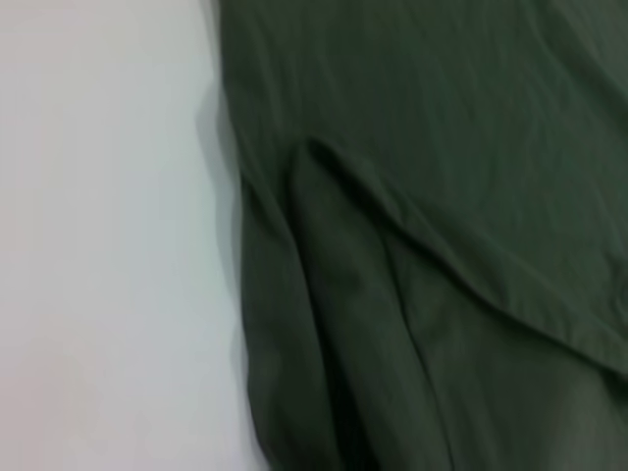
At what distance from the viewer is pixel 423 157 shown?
295mm

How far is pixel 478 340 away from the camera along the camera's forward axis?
0.261 metres

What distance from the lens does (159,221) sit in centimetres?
21.4

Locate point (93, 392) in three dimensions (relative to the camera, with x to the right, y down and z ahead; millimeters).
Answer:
(-64, 46, 180)

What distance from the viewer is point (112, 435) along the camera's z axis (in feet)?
0.584

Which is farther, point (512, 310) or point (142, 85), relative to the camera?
point (512, 310)

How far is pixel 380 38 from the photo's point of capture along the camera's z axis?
315mm

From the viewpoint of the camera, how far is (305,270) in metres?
0.225

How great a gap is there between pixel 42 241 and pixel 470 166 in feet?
0.686

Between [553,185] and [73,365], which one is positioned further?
[553,185]

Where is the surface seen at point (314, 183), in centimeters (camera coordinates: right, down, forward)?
(0.3, -2.3, 24.5)

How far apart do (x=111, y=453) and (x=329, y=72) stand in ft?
0.628

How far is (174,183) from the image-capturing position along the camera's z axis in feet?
0.733

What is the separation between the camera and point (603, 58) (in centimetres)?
42.4

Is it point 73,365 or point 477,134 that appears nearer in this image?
point 73,365

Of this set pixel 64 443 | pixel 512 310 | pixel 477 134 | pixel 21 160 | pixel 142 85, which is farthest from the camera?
pixel 477 134

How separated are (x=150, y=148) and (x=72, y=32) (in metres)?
0.054

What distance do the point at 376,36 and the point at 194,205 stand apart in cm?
15.2

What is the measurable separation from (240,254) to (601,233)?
0.225m

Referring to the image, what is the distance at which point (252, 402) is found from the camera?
201mm

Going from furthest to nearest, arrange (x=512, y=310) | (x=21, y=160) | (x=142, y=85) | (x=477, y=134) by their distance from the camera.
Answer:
(x=477, y=134) → (x=512, y=310) → (x=142, y=85) → (x=21, y=160)

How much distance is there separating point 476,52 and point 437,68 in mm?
41

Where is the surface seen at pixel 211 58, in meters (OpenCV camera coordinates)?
(-0.041, -0.078, 0.258)
